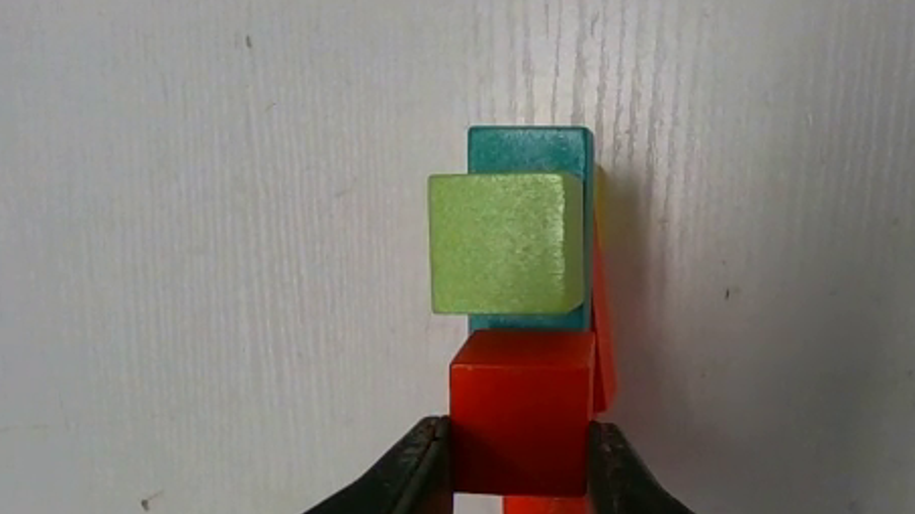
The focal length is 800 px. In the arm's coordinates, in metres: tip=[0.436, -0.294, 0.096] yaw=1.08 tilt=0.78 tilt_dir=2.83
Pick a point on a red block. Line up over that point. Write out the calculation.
Red block: pixel (517, 383)
Spot straight below the gripper: (521, 441)
Offset right in the image ~ 0.001 m
Offset up in the image ~ 0.012 m
Image right, in the arm's axes = (cos(yaw), sin(yaw)) = (cos(1.08), sin(1.08)) = (0.471, 0.882)
Image up, in the arm's axes = (-sin(yaw), cos(yaw)) = (-0.882, 0.471)
Move = offset right * image right + offset up * image up = 0.001 * (0.471, 0.882) + 0.012 * (-0.882, 0.471) = (-0.010, 0.007) m
Target = tip + move = (0.436, -0.294) + (-0.010, 0.007) = (0.426, -0.287) m
Distance to move = sqrt((-0.010)**2 + 0.007**2) = 0.012 m
Already lined up (within 0.02 m)? 0.012 < 0.02, so yes
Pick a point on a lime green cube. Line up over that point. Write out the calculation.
Lime green cube: pixel (509, 227)
Spot straight below the gripper: (521, 441)
Offset right in the image ~ -0.002 m
Offset up in the image ~ 0.039 m
Image right, in the arm's axes = (cos(yaw), sin(yaw)) = (cos(1.08), sin(1.08)) = (0.471, 0.882)
Image up, in the arm's axes = (-sin(yaw), cos(yaw)) = (-0.882, 0.471)
Move = offset right * image right + offset up * image up = -0.002 * (0.471, 0.882) + 0.039 * (-0.882, 0.471) = (-0.035, 0.017) m
Target = tip + move = (0.436, -0.294) + (-0.035, 0.017) = (0.401, -0.277) m
Distance to move = sqrt((-0.035)**2 + 0.017**2) = 0.039 m
Already lined up (within 0.02 m)? 0.039 >= 0.02, so no
